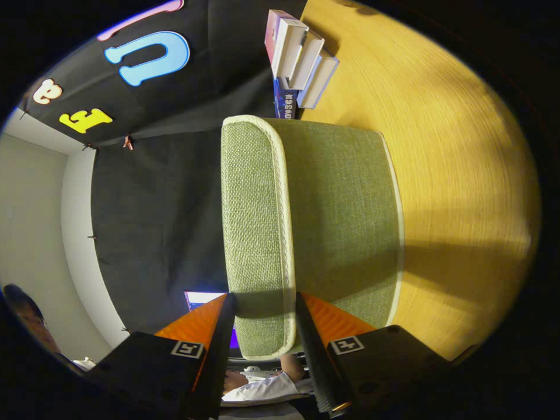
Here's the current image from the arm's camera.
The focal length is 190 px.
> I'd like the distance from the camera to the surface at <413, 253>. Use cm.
It's 15.2 cm away.
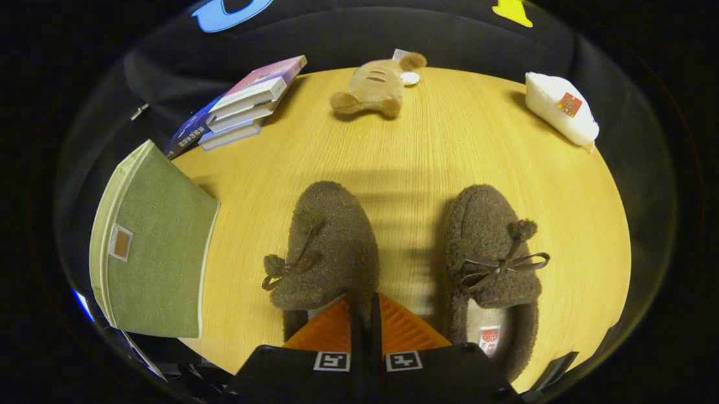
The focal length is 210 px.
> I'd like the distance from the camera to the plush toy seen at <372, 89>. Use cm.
It's 29.7 cm away.
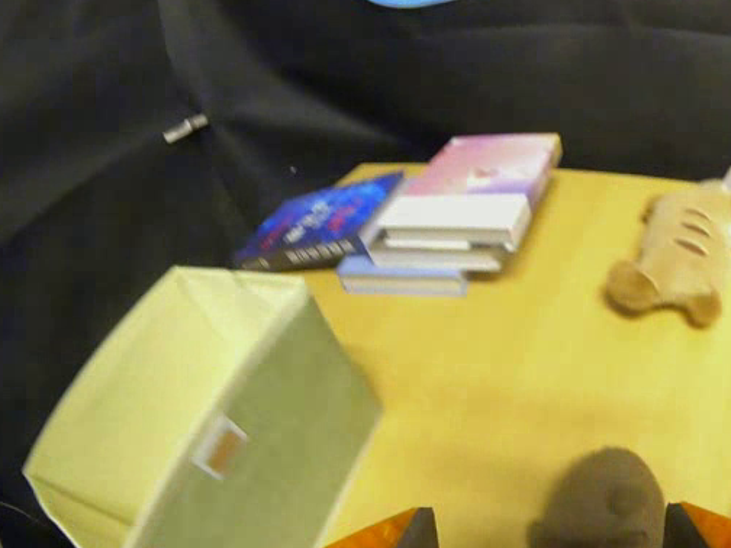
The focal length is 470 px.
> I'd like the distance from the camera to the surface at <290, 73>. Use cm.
It's 89.5 cm away.
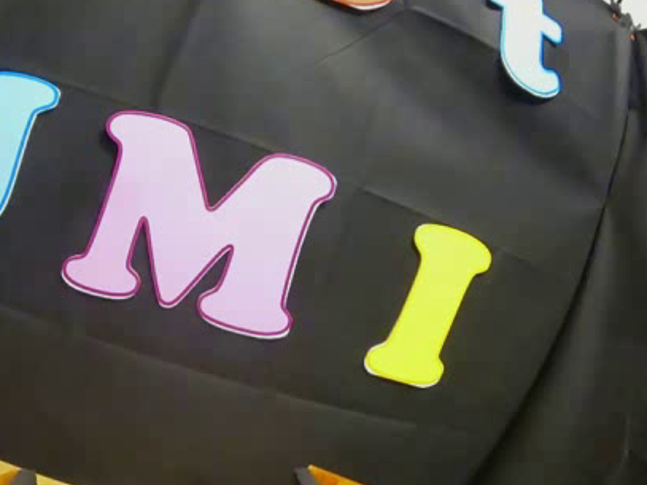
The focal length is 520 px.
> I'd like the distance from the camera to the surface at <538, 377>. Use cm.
It's 98.8 cm away.
